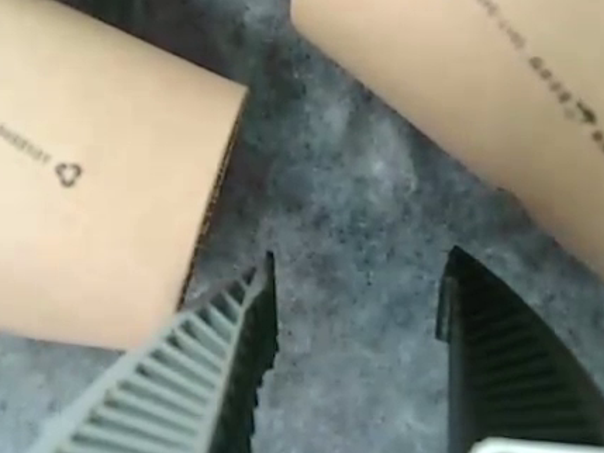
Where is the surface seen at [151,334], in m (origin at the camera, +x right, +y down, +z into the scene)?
(-0.024, 0.017, 0.105)

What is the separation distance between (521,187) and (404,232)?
51mm

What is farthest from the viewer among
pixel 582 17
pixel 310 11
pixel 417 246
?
pixel 417 246

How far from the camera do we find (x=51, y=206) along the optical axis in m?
0.09

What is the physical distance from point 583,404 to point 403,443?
0.07 m

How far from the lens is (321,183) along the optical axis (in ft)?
0.49

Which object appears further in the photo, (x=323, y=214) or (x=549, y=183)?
(x=323, y=214)

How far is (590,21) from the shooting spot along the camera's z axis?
8.3cm

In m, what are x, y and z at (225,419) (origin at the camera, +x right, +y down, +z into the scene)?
(-0.010, 0.025, 0.086)

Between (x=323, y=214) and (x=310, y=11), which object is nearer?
(x=310, y=11)

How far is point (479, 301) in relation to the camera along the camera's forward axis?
11.3cm

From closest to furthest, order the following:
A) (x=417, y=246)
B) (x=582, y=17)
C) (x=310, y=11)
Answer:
(x=582, y=17) → (x=310, y=11) → (x=417, y=246)

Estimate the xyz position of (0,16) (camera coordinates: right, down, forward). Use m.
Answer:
(-0.044, -0.031, 0.096)

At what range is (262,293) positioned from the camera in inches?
4.47

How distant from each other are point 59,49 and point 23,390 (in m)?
0.09

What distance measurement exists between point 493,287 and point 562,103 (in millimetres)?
41

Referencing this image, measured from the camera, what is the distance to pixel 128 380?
0.297ft

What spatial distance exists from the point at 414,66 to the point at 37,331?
7.3 cm

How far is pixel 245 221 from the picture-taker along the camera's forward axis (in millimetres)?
152

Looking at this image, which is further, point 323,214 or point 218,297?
point 323,214

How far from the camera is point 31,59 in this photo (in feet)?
0.31

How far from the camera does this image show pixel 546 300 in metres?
0.15

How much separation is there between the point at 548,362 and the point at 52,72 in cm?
8.5
